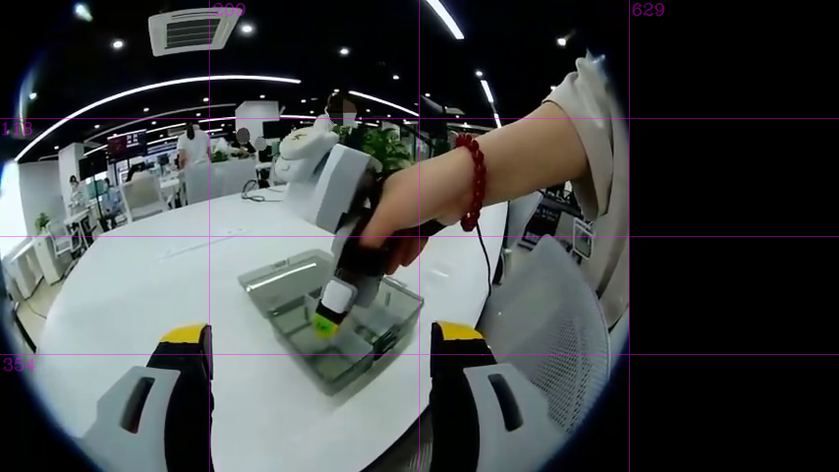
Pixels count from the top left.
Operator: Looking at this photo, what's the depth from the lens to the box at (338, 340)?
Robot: Approximately 23.5 centimeters.
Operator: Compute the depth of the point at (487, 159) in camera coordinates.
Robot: Roughly 9.9 centimeters.
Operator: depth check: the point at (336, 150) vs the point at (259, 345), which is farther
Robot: The point at (259, 345) is the more distant one.
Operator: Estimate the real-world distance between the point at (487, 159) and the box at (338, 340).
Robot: Best guess: 24.5 centimeters.
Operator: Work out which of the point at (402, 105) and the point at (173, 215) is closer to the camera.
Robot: Pretty sure it's the point at (173, 215).
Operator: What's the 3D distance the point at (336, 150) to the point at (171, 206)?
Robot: That's roughly 234.0 centimeters.
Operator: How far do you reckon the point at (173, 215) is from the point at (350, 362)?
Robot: Roughly 95.7 centimeters.
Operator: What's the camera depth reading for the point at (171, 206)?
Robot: Around 181.0 centimeters.
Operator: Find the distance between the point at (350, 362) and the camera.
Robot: Looks like 20.4 centimeters.
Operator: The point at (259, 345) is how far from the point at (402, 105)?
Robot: They're about 621.8 centimeters apart.
